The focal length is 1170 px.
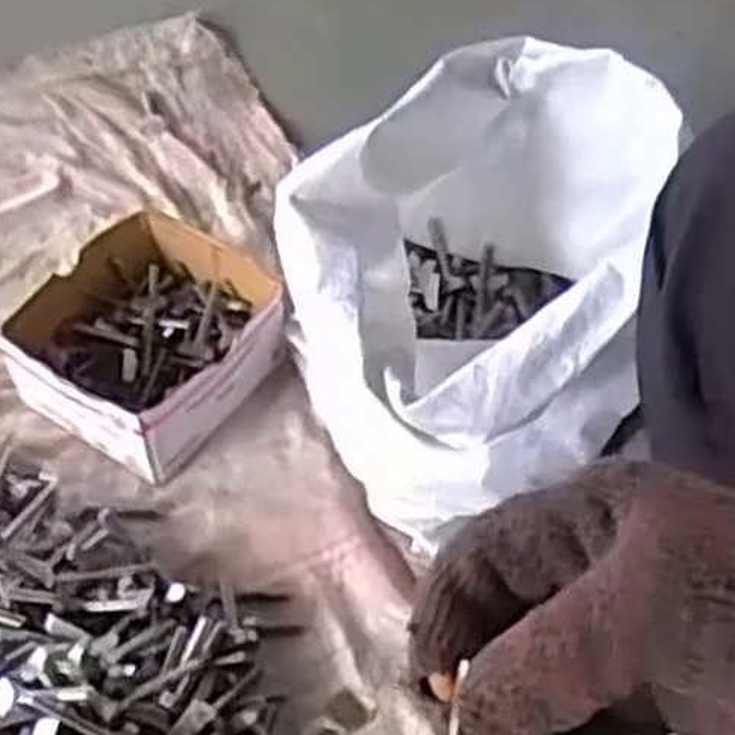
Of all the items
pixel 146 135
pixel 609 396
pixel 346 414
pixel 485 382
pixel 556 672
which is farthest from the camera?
pixel 146 135

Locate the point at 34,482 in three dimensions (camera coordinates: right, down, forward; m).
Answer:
(-0.218, 0.074, 0.808)

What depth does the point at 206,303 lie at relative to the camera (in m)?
0.87

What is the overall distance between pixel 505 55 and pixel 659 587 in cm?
52.0

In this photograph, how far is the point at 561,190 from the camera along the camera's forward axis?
75.6 centimetres

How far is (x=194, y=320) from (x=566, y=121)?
0.31m

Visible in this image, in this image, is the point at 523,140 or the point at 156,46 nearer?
the point at 523,140

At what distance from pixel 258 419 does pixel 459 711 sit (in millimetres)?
573

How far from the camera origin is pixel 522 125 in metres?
0.77

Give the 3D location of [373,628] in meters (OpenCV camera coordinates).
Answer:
(0.006, 0.162, 0.751)

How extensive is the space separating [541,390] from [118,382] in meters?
0.35

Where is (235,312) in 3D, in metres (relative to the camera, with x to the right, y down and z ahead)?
(-0.095, -0.041, 0.867)

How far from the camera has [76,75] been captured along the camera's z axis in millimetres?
1075

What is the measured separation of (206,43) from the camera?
43.22 inches

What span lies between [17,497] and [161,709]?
0.19 m

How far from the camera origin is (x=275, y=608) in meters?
0.77

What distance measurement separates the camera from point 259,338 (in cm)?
82.6

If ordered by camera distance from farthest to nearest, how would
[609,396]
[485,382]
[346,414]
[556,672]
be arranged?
[346,414] > [609,396] > [485,382] > [556,672]

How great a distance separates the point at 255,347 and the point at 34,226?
0.26 m

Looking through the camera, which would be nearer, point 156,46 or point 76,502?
point 76,502

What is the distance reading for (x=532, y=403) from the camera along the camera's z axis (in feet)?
2.02

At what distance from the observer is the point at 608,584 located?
0.28 meters

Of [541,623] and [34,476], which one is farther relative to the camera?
[34,476]
